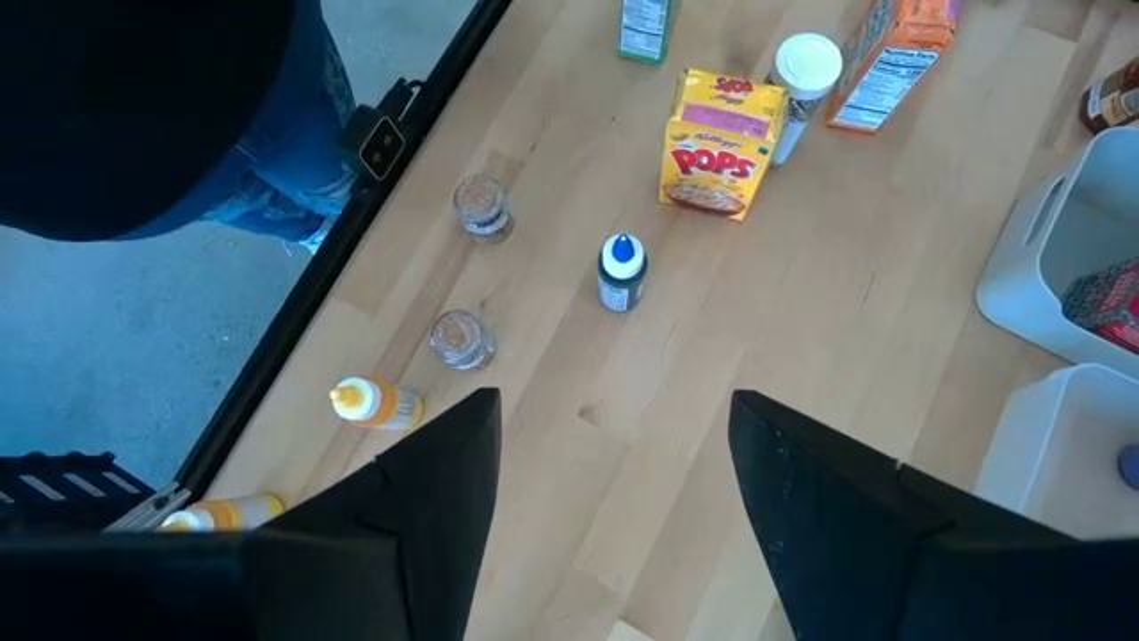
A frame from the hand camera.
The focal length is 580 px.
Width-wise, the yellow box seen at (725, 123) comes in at 2.7 inches.
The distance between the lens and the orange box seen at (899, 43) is 15.2 inches.
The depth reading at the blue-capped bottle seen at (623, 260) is 14.8 inches.
